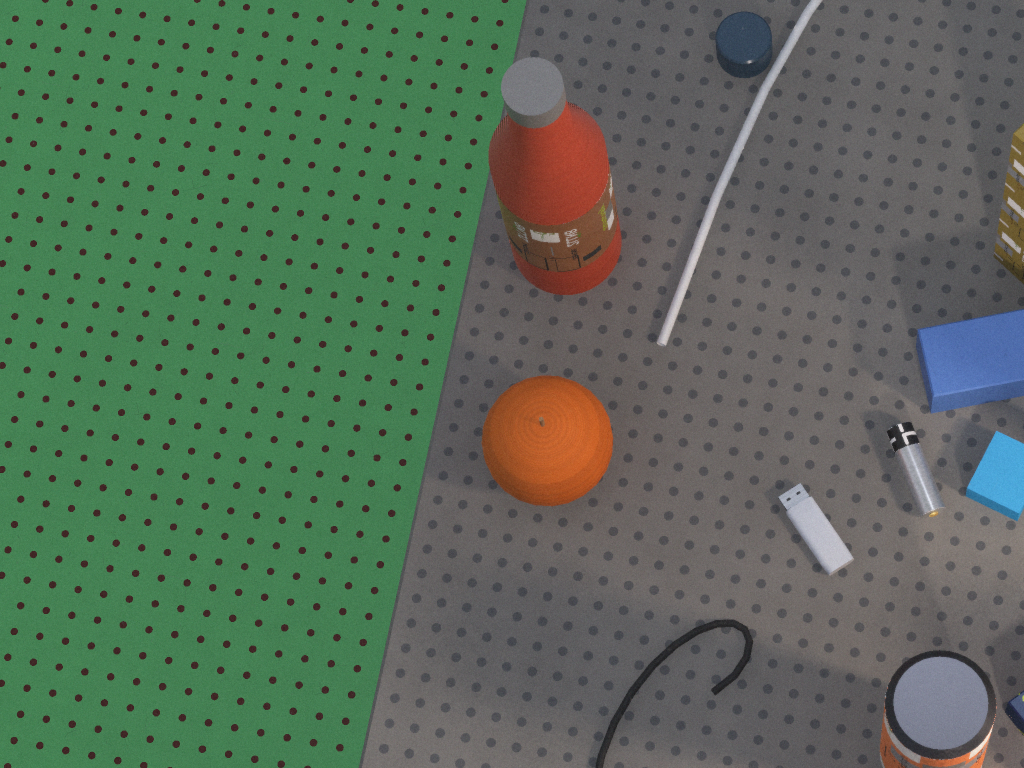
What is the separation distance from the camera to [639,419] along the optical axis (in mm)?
1774

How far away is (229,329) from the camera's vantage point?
8.266 feet

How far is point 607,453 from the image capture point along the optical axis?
1.73 metres

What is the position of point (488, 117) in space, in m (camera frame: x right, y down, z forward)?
(-0.018, -0.205, 2.550)

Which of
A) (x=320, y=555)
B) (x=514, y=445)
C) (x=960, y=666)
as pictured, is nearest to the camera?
(x=960, y=666)

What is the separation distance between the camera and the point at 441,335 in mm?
2503

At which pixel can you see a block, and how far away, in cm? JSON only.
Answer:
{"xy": [1000, 477], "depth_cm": 173.0}

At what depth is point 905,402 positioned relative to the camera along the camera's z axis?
176.3cm

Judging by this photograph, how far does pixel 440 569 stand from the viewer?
176.0 centimetres

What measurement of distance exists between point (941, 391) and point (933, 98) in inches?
7.07

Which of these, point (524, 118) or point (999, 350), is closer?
point (524, 118)

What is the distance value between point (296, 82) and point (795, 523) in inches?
36.96

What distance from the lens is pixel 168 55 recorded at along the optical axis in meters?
2.59

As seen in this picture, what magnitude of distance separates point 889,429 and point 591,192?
215 mm

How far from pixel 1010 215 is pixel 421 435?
0.85 meters

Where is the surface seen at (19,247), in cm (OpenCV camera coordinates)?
(-38.0, -10.5, 255.3)

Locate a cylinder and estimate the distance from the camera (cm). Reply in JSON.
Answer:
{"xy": [744, 44], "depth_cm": 180.5}

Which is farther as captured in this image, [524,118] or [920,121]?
[920,121]

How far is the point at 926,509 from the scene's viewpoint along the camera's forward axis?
1732 millimetres
